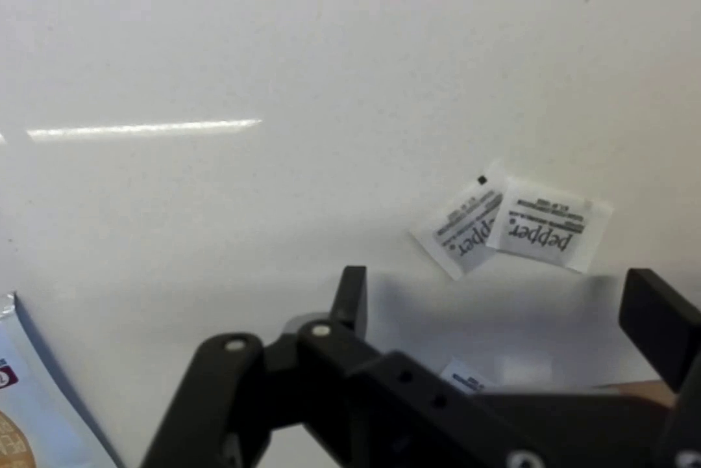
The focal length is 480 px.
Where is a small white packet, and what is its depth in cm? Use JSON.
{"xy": [552, 223], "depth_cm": 16.7}
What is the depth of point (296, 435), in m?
0.203
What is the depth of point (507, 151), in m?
0.158
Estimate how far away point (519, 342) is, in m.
0.184
